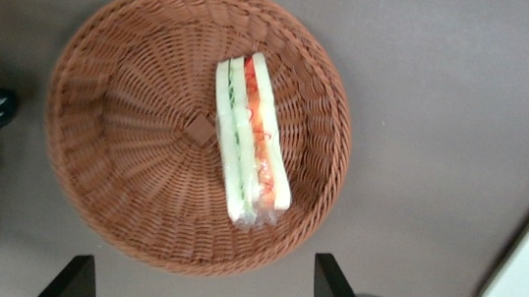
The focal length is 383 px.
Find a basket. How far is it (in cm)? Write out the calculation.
Pixel: (128, 113)
Endpoints: (74, 36), (323, 217)
Size in the image = sqrt((323 - 74)^2 + (217 - 36)^2) = 308 px
Physical size ≈ 28.8 cm
Distance from the camera = focal length * physical size / size in the image = 383 * 28.8 / 308 = 35.8 cm
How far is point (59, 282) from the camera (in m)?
0.121
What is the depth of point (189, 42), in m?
0.372
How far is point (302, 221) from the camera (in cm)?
37.5
